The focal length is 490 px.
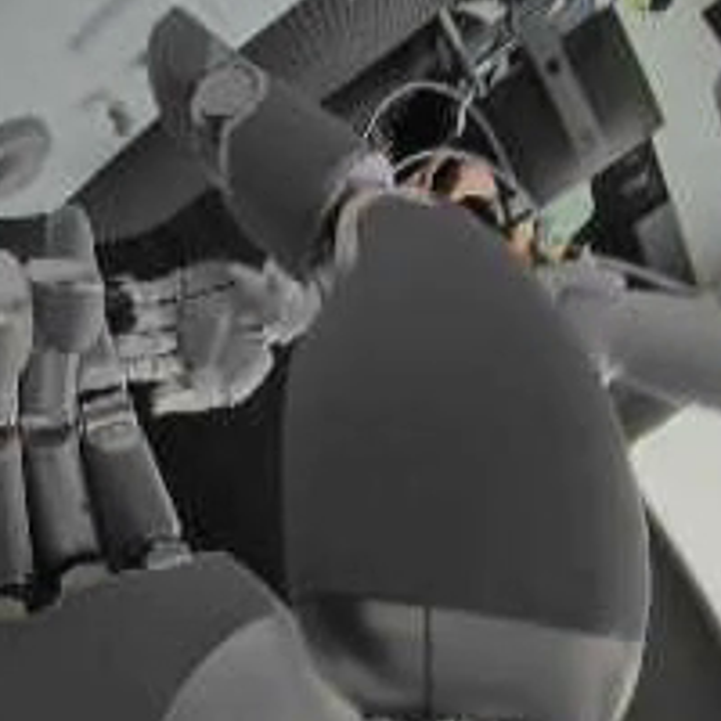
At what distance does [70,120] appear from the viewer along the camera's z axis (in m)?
0.257

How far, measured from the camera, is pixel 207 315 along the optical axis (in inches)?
17.38

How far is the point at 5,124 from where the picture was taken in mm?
202

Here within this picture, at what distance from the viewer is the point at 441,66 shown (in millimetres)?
1498

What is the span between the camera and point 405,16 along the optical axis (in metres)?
0.597

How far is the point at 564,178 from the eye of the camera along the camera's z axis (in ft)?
4.243

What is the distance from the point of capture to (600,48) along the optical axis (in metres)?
1.191

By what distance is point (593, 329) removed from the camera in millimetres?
537
